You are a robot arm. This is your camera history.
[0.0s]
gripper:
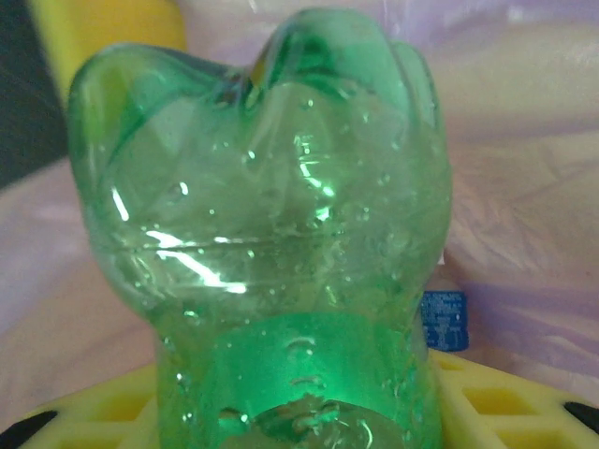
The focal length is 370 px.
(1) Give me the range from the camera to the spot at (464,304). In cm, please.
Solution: about 28.7 centimetres
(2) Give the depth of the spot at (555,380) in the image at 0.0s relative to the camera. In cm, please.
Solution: about 21.4 centimetres
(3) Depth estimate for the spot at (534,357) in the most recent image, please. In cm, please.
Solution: about 22.9 centimetres
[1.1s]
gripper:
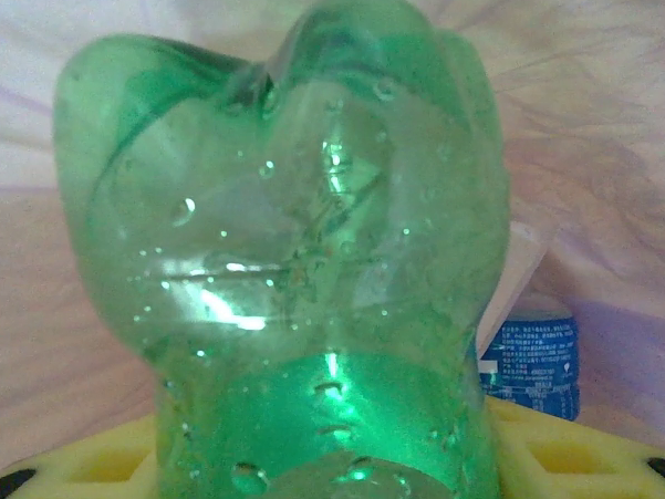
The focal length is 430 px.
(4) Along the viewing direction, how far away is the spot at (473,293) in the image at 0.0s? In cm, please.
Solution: about 28.0 centimetres
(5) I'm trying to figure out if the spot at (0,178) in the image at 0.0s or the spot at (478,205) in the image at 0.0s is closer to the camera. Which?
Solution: the spot at (0,178) in the image at 0.0s
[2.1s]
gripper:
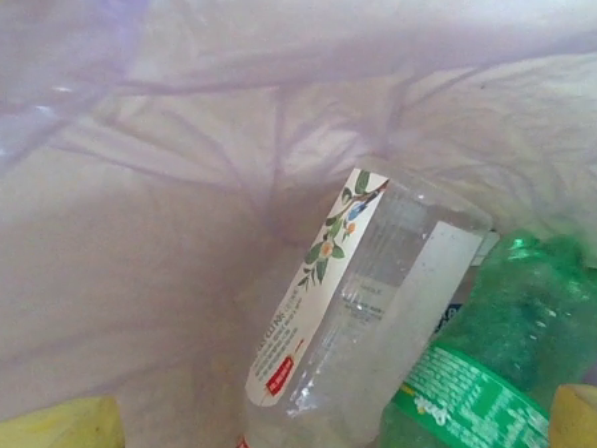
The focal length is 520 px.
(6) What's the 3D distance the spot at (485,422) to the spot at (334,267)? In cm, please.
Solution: about 8.8 centimetres
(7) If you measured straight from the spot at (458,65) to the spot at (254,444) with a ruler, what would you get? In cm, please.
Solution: about 18.9 centimetres
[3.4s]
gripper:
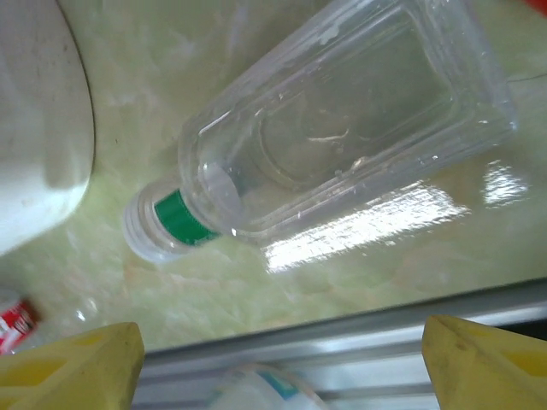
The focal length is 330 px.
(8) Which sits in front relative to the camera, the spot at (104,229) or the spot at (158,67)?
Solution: the spot at (158,67)
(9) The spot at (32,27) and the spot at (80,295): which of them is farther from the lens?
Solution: the spot at (80,295)
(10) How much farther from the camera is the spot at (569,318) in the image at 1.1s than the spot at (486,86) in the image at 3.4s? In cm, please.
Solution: 6.5 centimetres
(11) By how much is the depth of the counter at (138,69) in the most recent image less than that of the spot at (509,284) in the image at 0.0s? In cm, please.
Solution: 5.9 centimetres
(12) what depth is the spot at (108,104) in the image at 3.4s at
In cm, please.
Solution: about 19.5 centimetres
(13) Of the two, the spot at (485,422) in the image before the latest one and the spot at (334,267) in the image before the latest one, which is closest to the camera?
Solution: the spot at (485,422) in the image before the latest one
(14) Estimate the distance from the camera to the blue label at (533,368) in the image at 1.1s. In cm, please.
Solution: about 17.9 centimetres
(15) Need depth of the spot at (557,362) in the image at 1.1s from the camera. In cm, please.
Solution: about 18.0 centimetres
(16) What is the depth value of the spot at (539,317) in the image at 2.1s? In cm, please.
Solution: about 21.0 centimetres
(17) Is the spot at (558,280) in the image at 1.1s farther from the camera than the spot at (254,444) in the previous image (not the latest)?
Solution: nope
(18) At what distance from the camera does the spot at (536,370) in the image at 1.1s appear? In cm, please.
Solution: about 17.9 centimetres
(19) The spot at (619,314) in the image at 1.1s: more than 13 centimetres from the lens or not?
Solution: yep
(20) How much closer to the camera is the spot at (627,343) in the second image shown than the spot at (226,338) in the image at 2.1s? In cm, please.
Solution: 15.5 centimetres
